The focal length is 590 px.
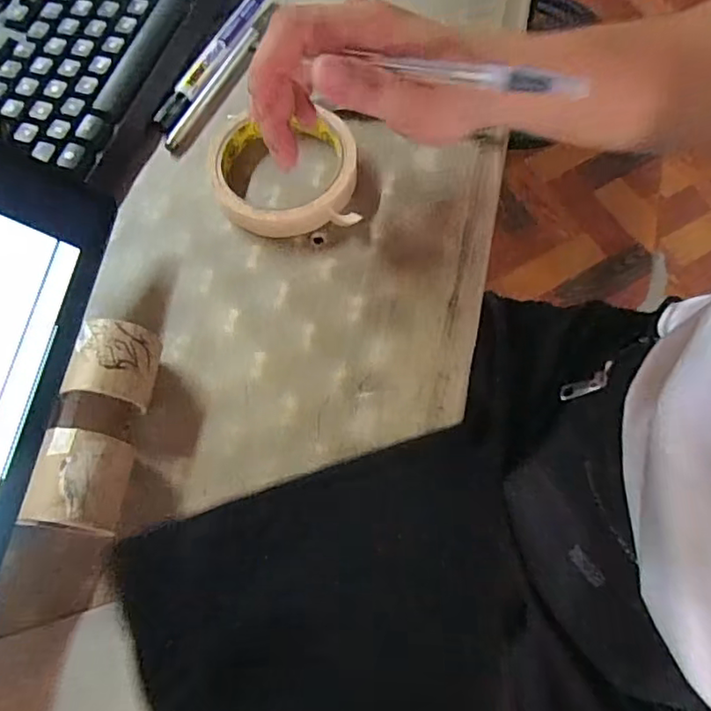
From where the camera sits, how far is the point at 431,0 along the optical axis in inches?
17.13

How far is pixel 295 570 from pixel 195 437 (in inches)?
7.37

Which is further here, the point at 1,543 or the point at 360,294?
the point at 360,294

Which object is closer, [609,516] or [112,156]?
[112,156]

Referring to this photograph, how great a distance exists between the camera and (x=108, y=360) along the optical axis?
285 millimetres

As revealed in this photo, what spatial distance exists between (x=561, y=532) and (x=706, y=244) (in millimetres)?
955

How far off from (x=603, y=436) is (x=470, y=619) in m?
0.171

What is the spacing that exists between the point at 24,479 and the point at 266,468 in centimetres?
11.4

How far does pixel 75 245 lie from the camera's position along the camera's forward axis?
0.308 meters

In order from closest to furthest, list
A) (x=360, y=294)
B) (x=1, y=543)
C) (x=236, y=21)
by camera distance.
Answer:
1. (x=1, y=543)
2. (x=360, y=294)
3. (x=236, y=21)

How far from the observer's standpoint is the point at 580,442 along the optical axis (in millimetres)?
437

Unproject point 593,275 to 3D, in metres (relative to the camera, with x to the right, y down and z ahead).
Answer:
(0.441, -0.154, 1.149)

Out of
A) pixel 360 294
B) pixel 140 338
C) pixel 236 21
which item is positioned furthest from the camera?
pixel 236 21

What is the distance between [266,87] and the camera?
0.856 ft

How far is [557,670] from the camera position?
448 mm

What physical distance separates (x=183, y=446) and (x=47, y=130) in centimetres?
22.7

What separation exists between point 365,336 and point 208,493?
119 mm

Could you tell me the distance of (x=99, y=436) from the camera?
0.272 meters

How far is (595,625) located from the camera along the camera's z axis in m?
0.425

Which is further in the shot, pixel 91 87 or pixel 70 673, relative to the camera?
pixel 91 87

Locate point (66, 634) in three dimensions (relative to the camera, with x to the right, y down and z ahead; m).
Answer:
(-0.137, 0.130, 0.273)

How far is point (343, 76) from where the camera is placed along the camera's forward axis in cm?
23.9

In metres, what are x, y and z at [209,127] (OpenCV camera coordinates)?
(-0.101, -0.157, 0.393)
